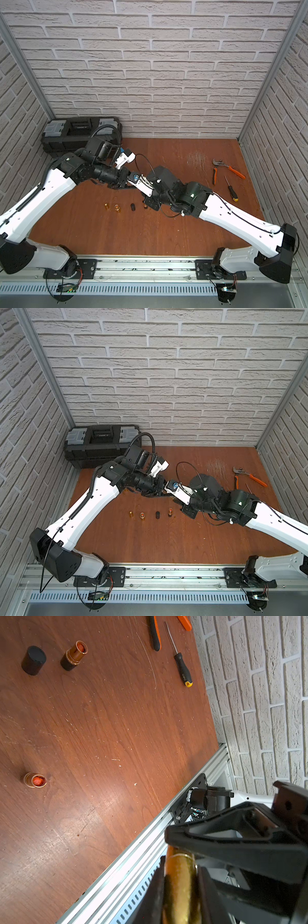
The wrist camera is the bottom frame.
Looking through the camera, the surface at (28, 744) is about 29.7 cm away.
The surface at (166, 800) sits 48.8 cm from the camera.
From the camera's viewpoint, the farther of the gold lipstick seen at (179, 885) and the surface at (290, 641) is the surface at (290, 641).
